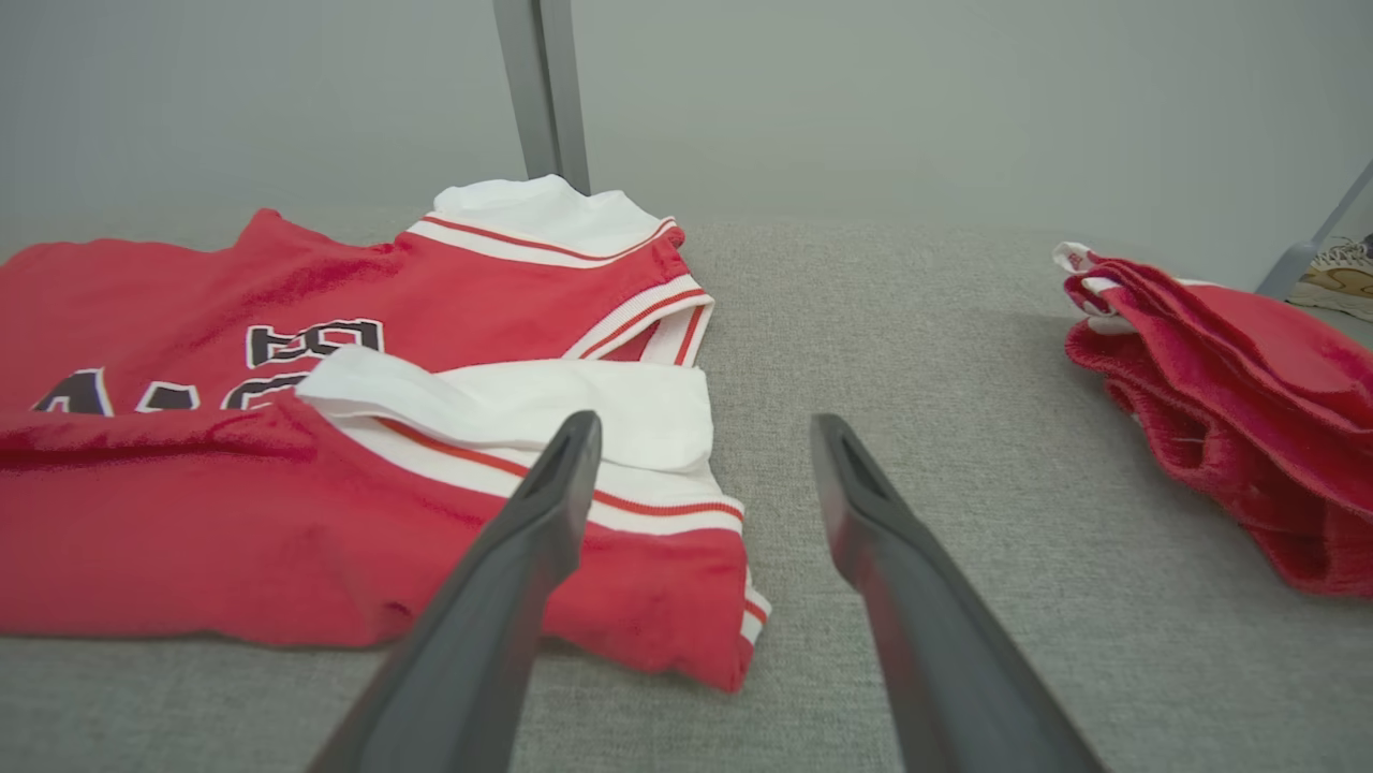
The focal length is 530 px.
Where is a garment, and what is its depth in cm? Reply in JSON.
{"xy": [269, 524], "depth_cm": 14.8}
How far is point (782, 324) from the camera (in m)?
0.255
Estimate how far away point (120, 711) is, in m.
0.131
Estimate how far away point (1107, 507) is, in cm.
18.1
